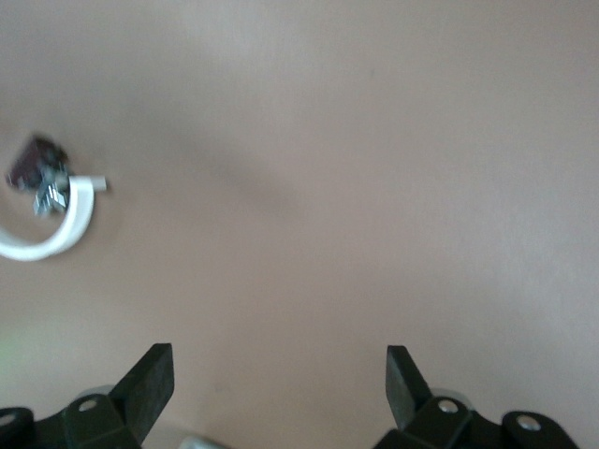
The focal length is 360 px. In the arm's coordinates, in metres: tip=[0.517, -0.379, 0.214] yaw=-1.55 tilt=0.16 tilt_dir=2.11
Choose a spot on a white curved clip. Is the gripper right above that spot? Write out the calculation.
White curved clip: at (15, 248)
Where the gripper would land: (321, 253)
Gap right in the picture ≈ -0.355 m
Gap up in the picture ≈ 0.003 m
Picture right, in the arm's axes = (cos(yaw), sin(yaw)) = (cos(-1.55), sin(-1.55)) = (0.021, -1.000)
Picture up, in the arm's axes = (-sin(yaw), cos(yaw)) = (1.000, 0.021)
Move = gap right × picture right + gap up × picture up = -0.355 × (0.021, -1.000) + 0.003 × (1.000, 0.021) = (-0.004, 0.355) m
Target = tip + move = (0.517, -0.379) + (-0.004, 0.355) = (0.513, -0.024) m
Distance to move = √((-0.004)² + 0.355²) = 0.355 m
Lined up (within 0.02 m)? 0.355 ≥ 0.02, so no
